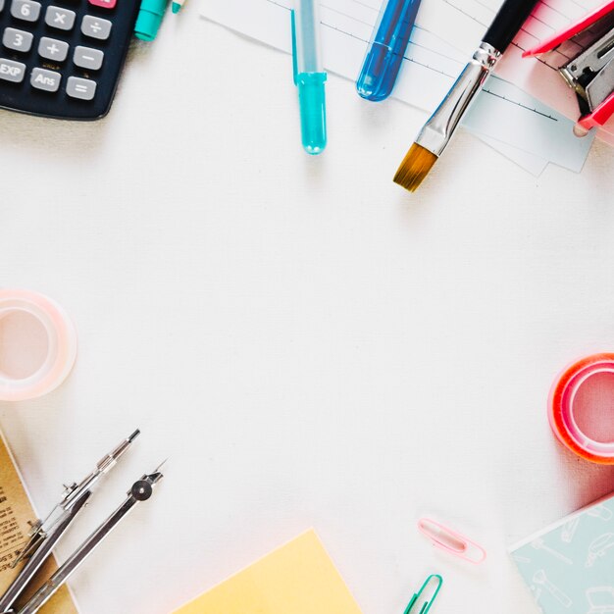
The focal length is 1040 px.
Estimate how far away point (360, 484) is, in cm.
42.3
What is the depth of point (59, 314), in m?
0.411
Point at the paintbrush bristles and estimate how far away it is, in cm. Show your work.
Location: (415, 167)
Edge pixels: (402, 186), (426, 149)
Apparent size = √((426 - 402)² + (186 - 149)²) = 44 px
Actual size ≈ 1.7 cm
Distance = focal length · actual size / apparent size = 1040 · 1.7 / 44 = 40.2 cm
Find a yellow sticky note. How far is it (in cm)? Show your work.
Location: (281, 586)
Edge pixels: (174, 613), (340, 576)
Apparent size = √((340 - 174)² + (613 - 576)²) = 170 px
Actual size ≈ 6.8 cm
Distance = focal length · actual size / apparent size = 1040 · 6.8 / 170 = 41.6 cm
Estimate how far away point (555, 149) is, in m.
0.416
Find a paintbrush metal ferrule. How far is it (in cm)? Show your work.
Location: (457, 100)
Edge pixels: (427, 149), (492, 46)
Apparent size = √((492 - 427)² + (149 - 46)²) = 122 px
Actual size ≈ 4.8 cm
Distance = focal length · actual size / apparent size = 1040 · 4.8 / 122 = 40.9 cm
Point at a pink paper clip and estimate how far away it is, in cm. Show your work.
Location: (451, 541)
Edge pixels: (418, 522), (484, 559)
Apparent size = √((484 - 418)² + (559 - 522)²) = 76 px
Actual size ≈ 3.1 cm
Distance = focal length · actual size / apparent size = 1040 · 3.1 / 76 = 42.4 cm
